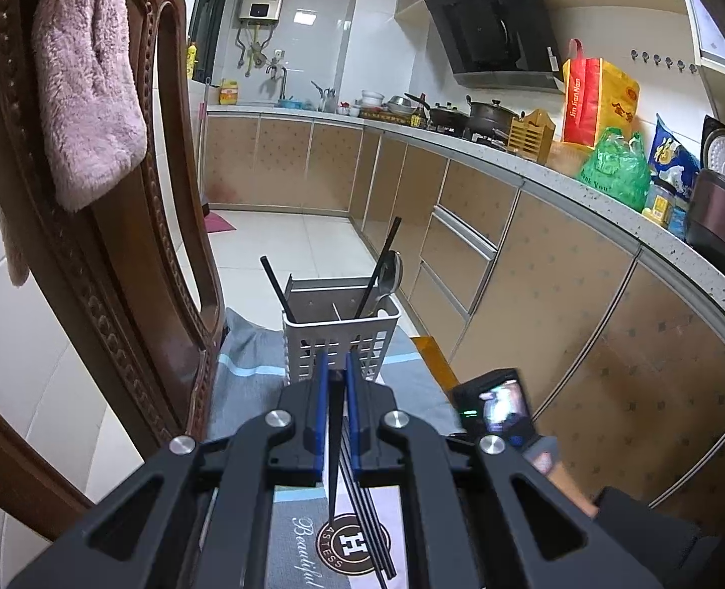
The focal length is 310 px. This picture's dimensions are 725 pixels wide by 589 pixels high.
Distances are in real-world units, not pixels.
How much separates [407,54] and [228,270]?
6.881 ft

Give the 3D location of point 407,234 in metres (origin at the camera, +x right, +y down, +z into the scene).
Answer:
(0.212, -0.277, 1.422)

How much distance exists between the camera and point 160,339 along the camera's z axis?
0.23 m

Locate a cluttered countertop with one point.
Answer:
(600, 169)

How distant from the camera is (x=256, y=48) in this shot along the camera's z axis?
182.2 centimetres

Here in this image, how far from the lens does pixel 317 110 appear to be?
2065mm

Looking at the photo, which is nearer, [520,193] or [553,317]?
[553,317]

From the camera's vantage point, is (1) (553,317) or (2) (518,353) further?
(2) (518,353)

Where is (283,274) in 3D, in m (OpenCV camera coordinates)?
(-0.394, -0.099, 1.519)

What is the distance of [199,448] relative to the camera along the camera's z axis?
0.06 m

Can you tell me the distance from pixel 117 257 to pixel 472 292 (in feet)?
3.12

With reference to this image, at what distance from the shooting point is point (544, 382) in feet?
2.19

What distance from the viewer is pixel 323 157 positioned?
6.782 feet

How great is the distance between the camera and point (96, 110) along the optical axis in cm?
9.8

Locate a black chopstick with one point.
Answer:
[333, 451]

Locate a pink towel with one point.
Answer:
[87,79]

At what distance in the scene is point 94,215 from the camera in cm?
13.6

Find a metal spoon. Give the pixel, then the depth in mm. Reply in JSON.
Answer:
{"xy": [391, 275], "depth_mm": 409}

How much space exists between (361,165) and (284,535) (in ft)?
7.09

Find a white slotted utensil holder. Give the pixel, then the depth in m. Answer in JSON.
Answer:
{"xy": [340, 332], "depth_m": 0.364}

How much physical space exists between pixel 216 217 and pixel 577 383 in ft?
7.01

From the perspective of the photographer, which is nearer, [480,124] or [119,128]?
[119,128]
